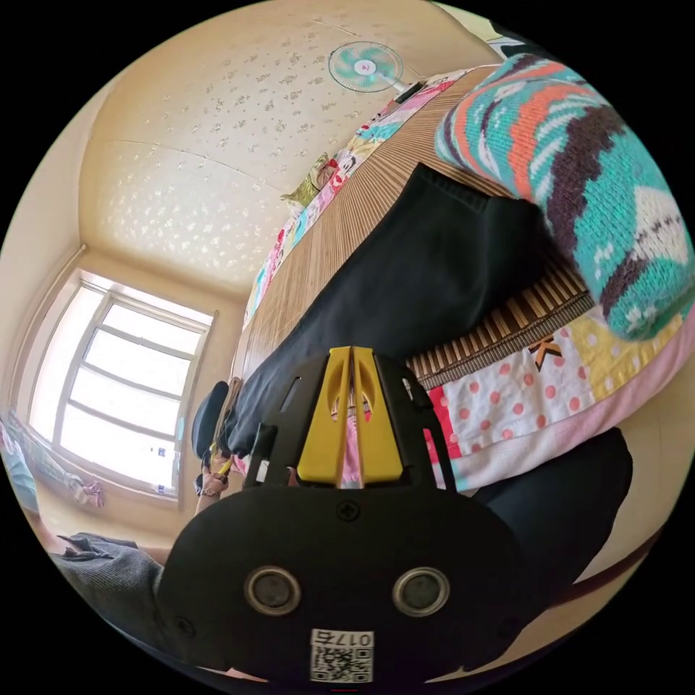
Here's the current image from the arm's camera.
> camera to point (190, 326) distance pls
166.8 cm
> For this image, determine the depth of point (326, 226).
56.1 cm
> So how far away from us is point (263, 397) in this picture?
46.1 cm
> how far is it point (326, 226) to point (471, 321)
58.4 cm
> Let me know the depth of point (471, 321).
14.2 cm
> Tell me the distance between the camera and point (365, 231).
34.2 cm
